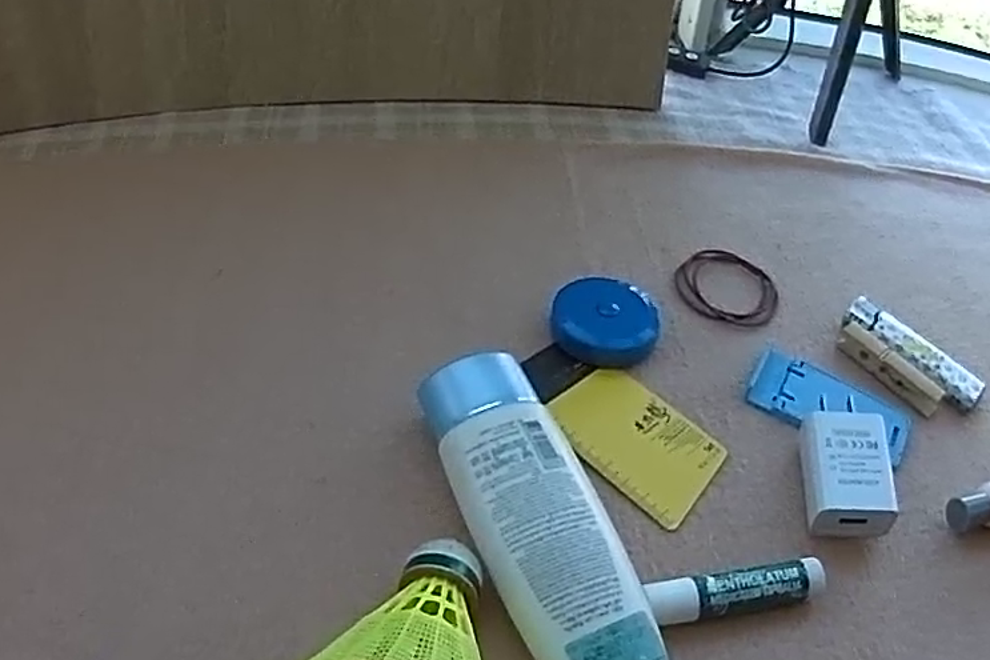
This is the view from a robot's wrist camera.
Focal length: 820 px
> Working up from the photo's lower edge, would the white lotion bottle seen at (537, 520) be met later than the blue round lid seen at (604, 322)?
no
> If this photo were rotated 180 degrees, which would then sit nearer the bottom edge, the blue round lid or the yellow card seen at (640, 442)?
the blue round lid
